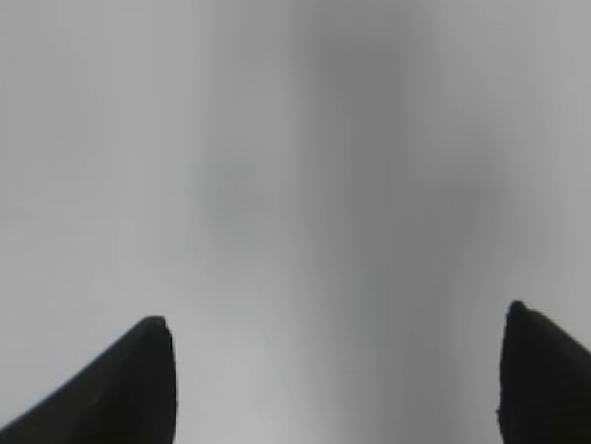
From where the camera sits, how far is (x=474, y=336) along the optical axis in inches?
9.73

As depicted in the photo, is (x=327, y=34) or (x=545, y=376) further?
(x=327, y=34)

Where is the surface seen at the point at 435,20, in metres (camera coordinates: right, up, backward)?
(0.055, 0.079, -0.251)

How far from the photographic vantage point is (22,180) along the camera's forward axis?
25.2cm

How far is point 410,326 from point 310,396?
47 mm

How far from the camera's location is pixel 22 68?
25.3cm

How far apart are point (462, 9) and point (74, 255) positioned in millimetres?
178

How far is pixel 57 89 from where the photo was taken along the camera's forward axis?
253 millimetres

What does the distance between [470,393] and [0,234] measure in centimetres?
18.8

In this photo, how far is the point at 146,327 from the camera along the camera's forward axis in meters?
0.11

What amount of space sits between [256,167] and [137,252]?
5.6 centimetres

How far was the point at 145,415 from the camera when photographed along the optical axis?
10.6cm

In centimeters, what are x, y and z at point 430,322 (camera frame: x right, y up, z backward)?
(5.2, -3.9, -24.8)

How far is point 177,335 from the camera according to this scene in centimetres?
25.0

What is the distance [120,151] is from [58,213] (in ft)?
0.11

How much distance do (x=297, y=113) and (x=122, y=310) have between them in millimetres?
100

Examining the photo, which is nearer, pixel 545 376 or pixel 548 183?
pixel 545 376

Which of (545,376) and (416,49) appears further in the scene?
(416,49)

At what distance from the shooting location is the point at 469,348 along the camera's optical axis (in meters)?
0.25

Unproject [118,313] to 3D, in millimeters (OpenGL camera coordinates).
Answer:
(-66, -35, -251)

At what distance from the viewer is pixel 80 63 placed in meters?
0.25
